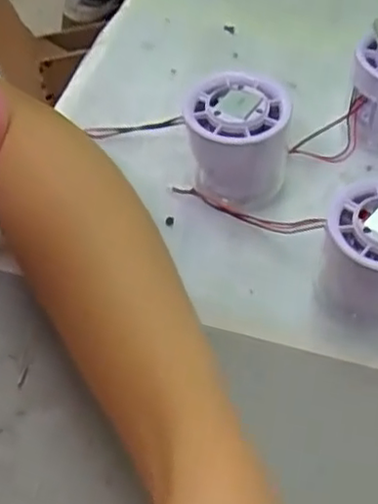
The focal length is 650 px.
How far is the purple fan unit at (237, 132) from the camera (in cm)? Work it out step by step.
Edge pixels: (237, 71), (237, 209)
Physical size: about 7.8 cm
Size in pixels = 209 - 71 = 138 px
Depth = focal length * physical size / size in pixels = 650 * 7.8 / 138 = 36.7 cm
